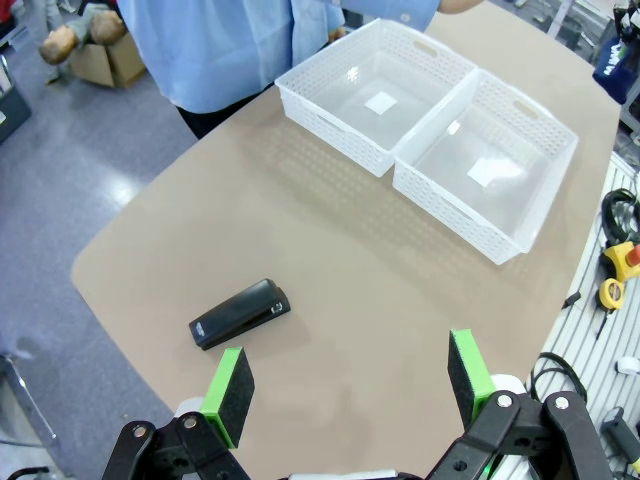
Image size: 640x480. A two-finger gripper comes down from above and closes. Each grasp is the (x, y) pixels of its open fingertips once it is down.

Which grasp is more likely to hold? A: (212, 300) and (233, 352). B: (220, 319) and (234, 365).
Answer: A

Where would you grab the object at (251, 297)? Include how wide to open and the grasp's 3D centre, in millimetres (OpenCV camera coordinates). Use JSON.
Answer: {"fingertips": [[224, 290], [253, 342]], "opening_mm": 73, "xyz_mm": [-96, 81, 413]}

